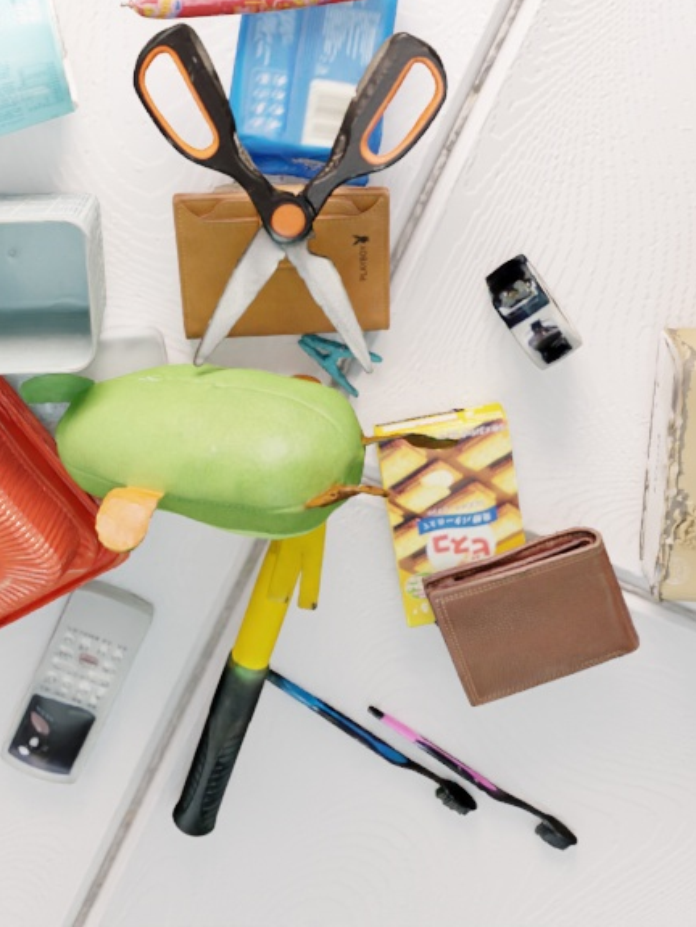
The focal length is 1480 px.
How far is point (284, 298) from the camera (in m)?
0.892
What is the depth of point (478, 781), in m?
1.041
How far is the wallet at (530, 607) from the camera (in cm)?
96.7
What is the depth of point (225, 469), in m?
0.816
